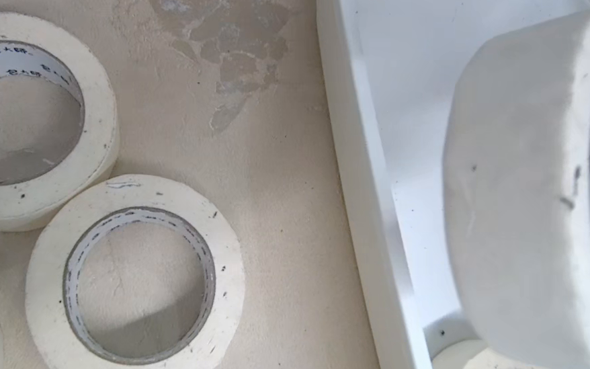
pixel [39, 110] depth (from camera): 28.4 cm
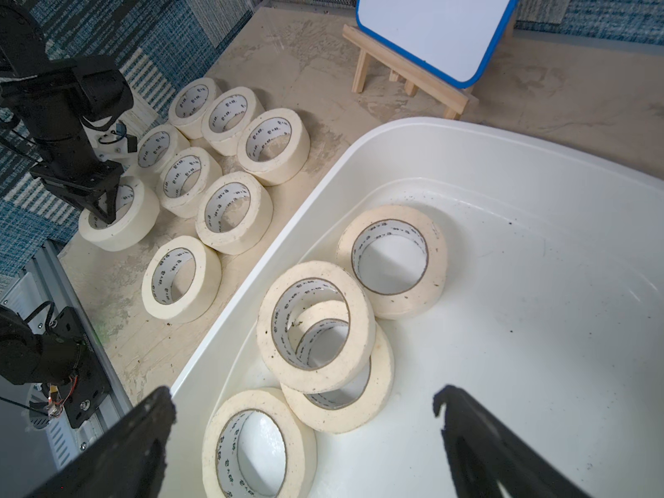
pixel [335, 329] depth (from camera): 33.6 cm
